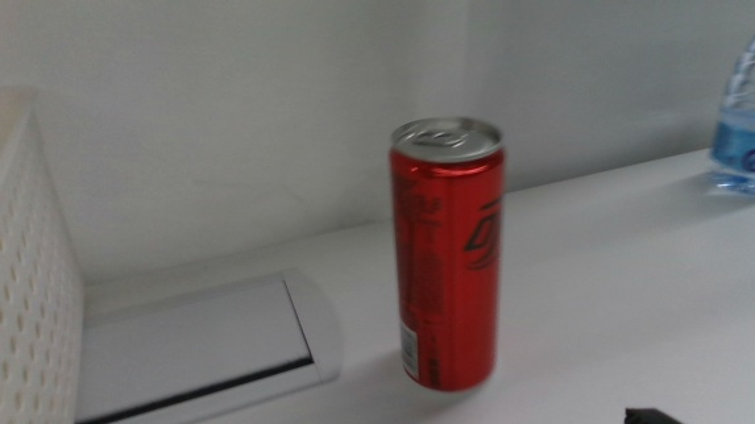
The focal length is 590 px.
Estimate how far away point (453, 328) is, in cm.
32.1
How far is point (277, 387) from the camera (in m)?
0.35
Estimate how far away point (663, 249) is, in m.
0.47
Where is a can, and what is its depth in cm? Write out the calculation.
Location: (446, 257)
Endpoints: (397, 254), (500, 254)
Size in pixels = 500 − 397 = 103 px
Real size ≈ 5.3 cm
Depth = focal length × real size / size in pixels = 590 × 5.3 / 103 = 30.4 cm
